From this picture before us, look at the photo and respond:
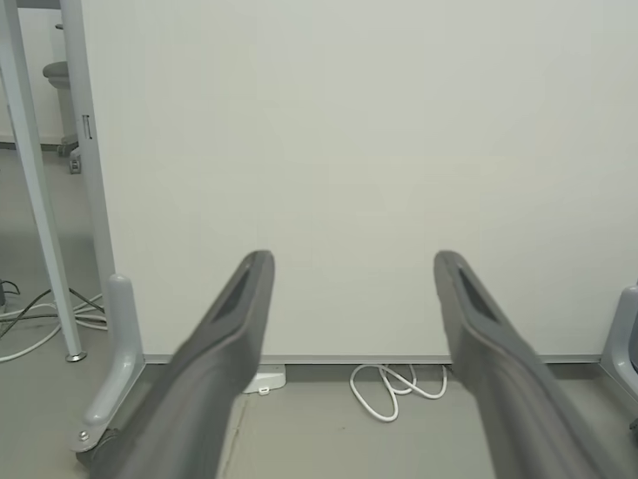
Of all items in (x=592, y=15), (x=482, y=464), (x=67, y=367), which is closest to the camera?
(x=592, y=15)

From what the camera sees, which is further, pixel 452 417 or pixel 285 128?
pixel 452 417

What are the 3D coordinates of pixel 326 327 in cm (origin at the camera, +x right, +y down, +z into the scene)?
(1.7, 16.7, 80.7)

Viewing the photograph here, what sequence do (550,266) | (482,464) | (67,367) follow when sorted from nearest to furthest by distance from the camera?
1. (482,464)
2. (550,266)
3. (67,367)

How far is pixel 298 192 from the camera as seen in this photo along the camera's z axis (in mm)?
707

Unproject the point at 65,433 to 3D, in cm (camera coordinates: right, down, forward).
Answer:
(-43.0, 33.2, 76.6)

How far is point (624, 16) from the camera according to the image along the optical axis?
57.9 cm

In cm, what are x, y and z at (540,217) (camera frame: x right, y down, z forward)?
(39.0, -3.9, 70.7)

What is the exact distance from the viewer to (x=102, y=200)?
0.727 meters

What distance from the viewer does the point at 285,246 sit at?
0.745 m

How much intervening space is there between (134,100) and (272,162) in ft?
0.725

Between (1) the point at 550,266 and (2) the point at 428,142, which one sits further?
(1) the point at 550,266

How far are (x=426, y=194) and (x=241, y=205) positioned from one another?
309 mm

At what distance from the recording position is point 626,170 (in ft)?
2.195

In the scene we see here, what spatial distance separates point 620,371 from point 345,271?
0.593 meters

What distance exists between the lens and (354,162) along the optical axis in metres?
0.684

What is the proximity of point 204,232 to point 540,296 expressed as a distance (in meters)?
0.625

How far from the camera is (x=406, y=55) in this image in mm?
617

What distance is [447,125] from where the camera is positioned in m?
0.655

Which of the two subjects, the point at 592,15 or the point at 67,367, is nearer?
the point at 592,15

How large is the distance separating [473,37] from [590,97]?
218 mm

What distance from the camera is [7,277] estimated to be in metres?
1.343

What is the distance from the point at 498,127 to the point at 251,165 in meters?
0.402
